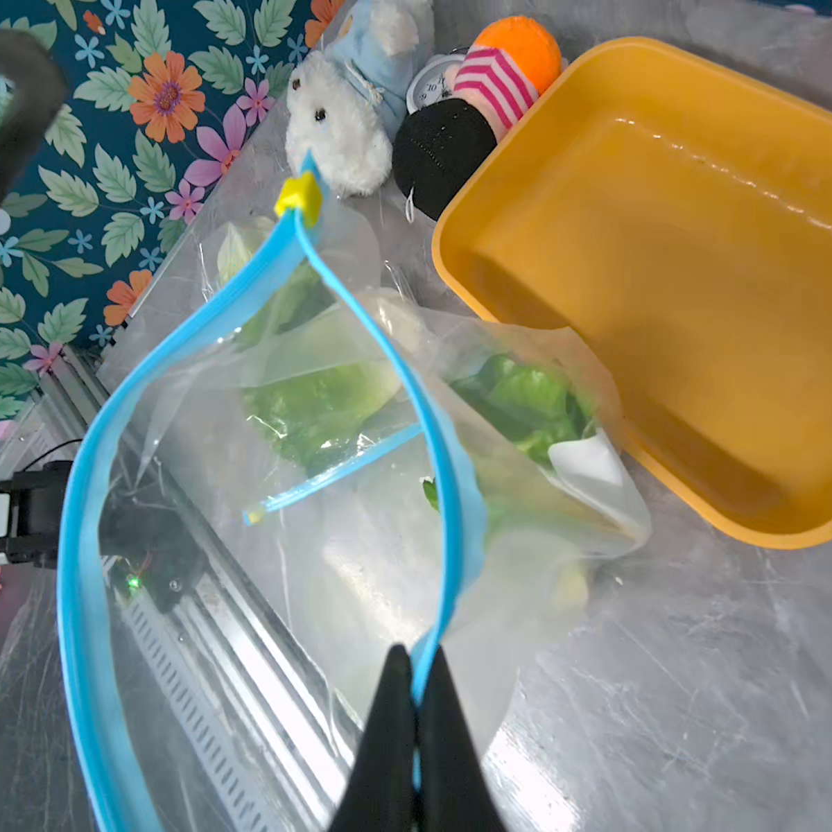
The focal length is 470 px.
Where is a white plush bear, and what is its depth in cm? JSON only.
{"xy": [349, 82], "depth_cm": 47.4}
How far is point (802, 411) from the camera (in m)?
0.337
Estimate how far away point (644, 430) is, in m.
0.375
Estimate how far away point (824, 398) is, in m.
0.334
